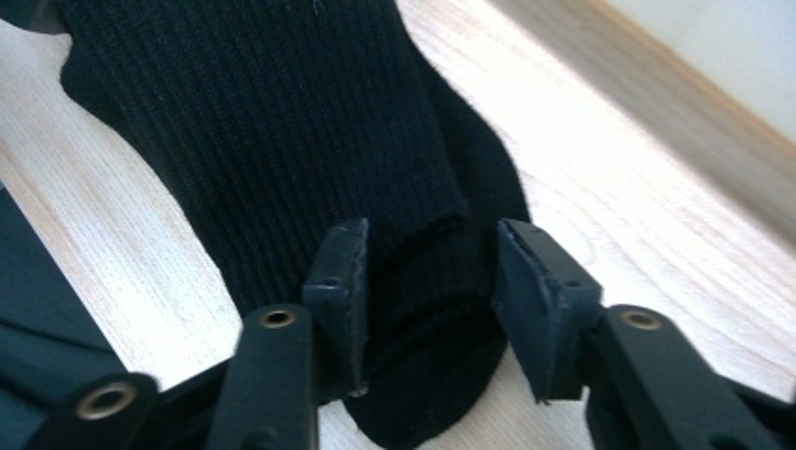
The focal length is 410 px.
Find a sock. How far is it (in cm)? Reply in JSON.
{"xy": [297, 126], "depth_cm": 9.6}
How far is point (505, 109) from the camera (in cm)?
13.5
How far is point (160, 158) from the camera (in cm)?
9.2
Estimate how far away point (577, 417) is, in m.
0.113
